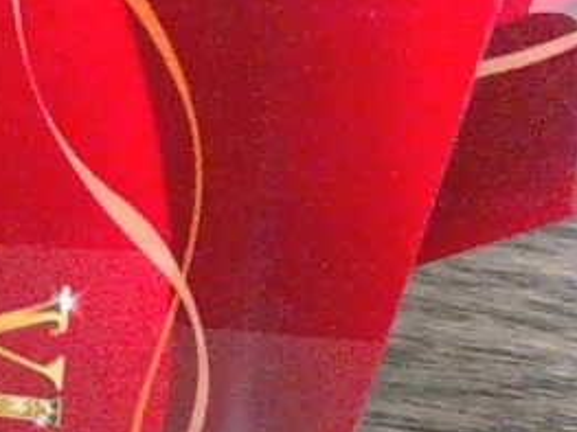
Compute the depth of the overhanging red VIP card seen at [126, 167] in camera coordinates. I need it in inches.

2.8 inches, roughly.

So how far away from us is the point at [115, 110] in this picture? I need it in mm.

Roughly 68 millimeters from the viewpoint.

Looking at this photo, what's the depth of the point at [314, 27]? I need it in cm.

It's 6.7 centimeters away.

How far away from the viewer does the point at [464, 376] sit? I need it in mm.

Around 87 millimeters.

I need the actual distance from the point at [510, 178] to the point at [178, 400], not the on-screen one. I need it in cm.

3.6 centimeters

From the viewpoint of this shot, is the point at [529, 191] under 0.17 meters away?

Yes

